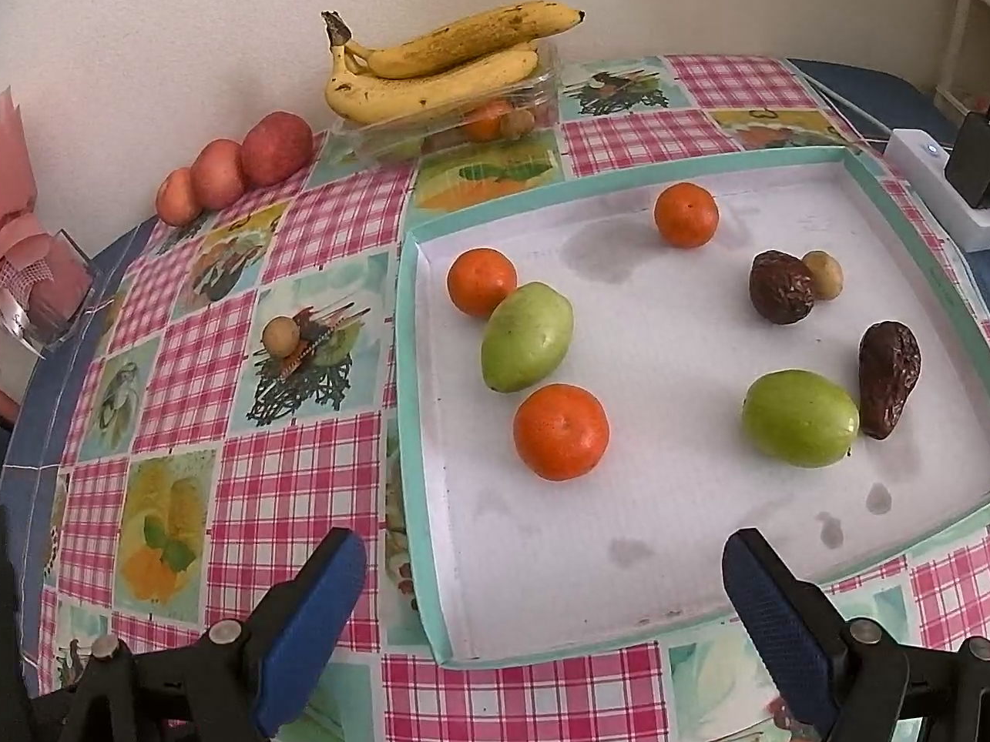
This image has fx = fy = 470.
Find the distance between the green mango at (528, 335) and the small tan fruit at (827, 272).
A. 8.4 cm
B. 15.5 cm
B.

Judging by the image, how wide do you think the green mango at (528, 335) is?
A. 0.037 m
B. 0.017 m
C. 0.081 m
A.

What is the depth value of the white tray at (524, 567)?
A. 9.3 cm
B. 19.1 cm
B.

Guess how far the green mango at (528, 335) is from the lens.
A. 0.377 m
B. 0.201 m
B.

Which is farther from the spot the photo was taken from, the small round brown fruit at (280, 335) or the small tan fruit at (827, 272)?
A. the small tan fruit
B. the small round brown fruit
B.

